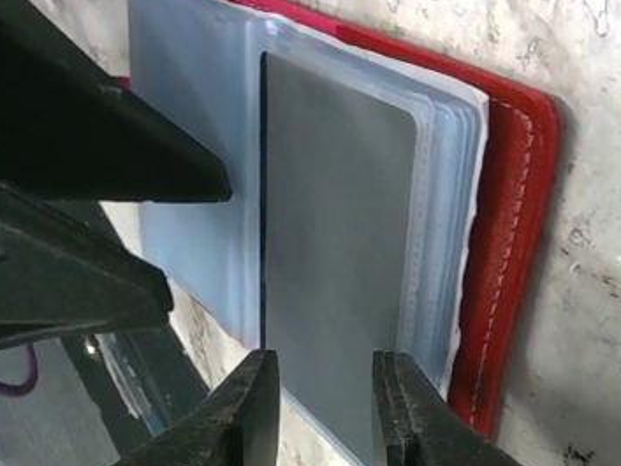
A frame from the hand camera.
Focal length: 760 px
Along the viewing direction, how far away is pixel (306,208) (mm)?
172 millimetres
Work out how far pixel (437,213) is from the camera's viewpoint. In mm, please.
136 millimetres
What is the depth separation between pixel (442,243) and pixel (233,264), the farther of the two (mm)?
72 millimetres
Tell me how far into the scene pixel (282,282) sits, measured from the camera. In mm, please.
188 millimetres
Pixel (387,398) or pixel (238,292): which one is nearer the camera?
pixel (387,398)
